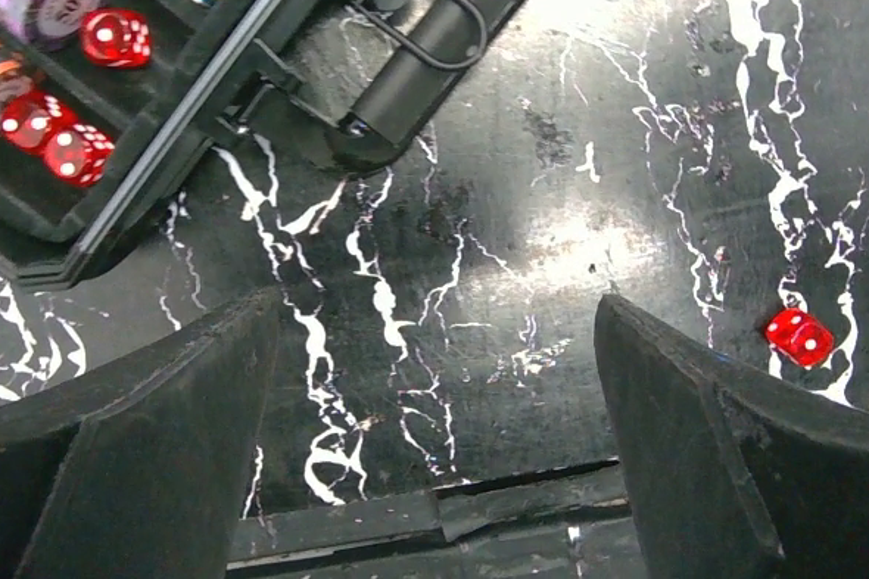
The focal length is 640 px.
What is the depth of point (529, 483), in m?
0.284
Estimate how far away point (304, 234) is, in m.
0.263
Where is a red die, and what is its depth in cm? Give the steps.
Location: (114, 33)
Endpoints: (115, 9), (115, 67)
Apparent span = 67 - 9 = 58 px
Real span ≈ 2.0 cm
Depth = focal length × real span / apparent span = 640 × 2.0 / 58 = 22.1 cm
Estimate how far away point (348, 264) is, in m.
0.265
